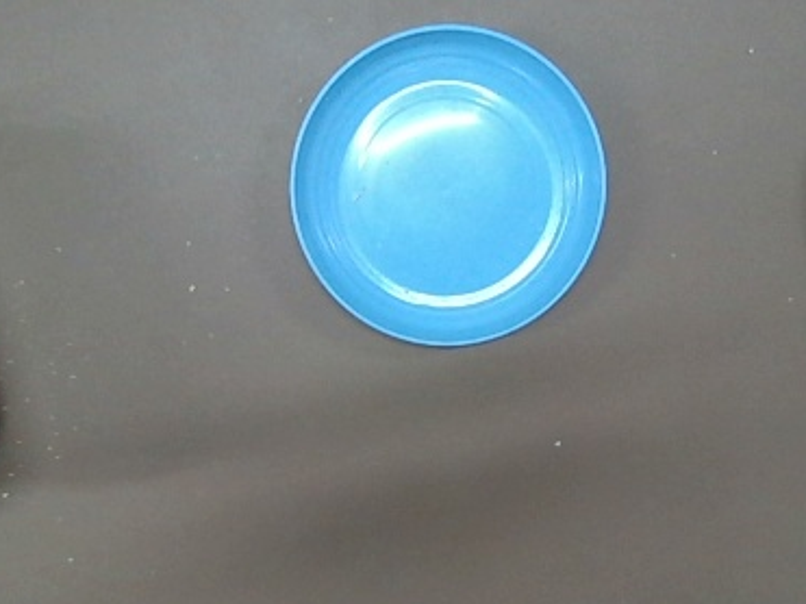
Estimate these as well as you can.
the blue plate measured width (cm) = 19.8
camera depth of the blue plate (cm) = 54.2
